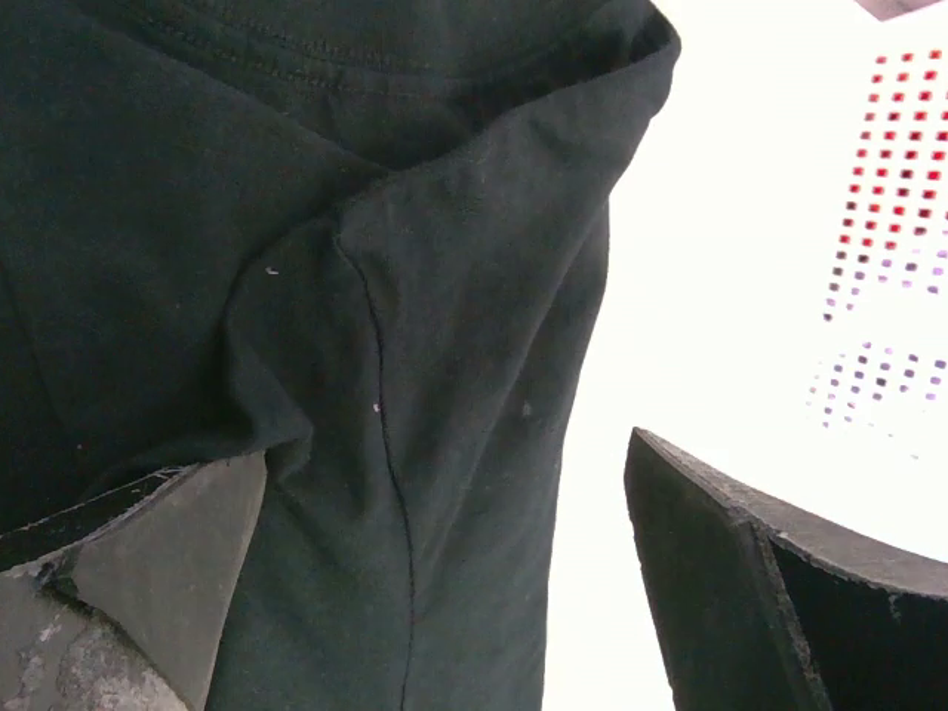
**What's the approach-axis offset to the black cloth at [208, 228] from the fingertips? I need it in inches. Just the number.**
0.9

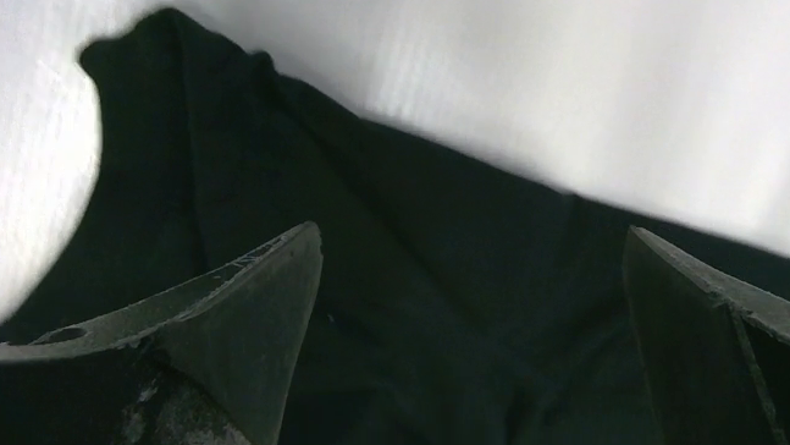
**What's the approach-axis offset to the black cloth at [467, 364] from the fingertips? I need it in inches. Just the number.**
0.9

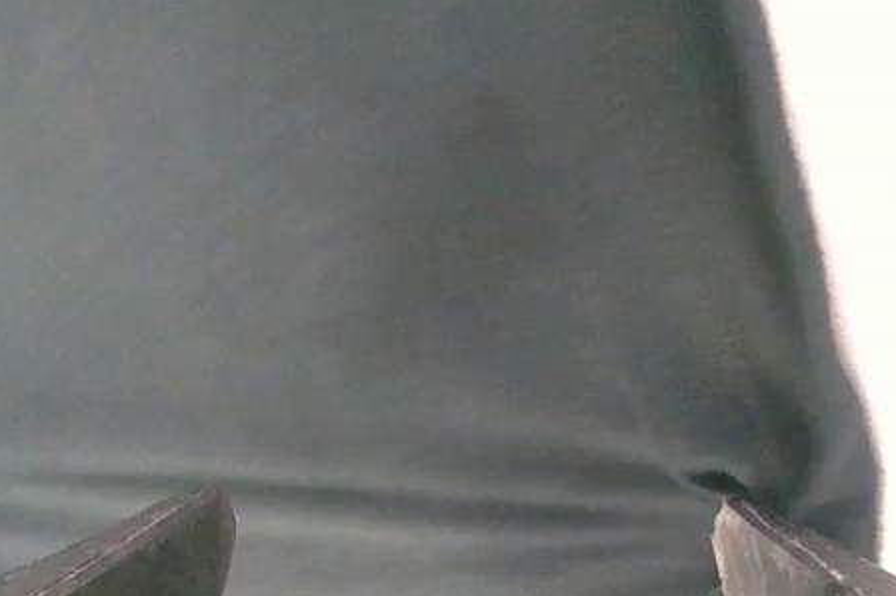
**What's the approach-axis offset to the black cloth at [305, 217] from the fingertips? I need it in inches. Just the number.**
1.7

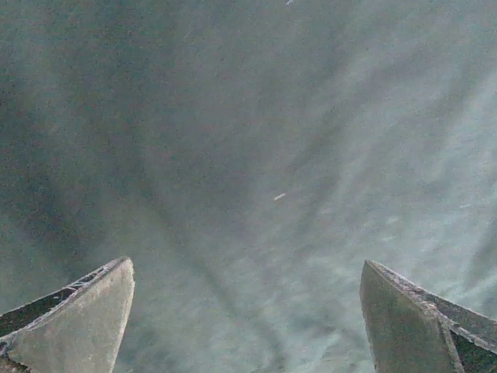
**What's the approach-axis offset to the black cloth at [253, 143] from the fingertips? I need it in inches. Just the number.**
2.2

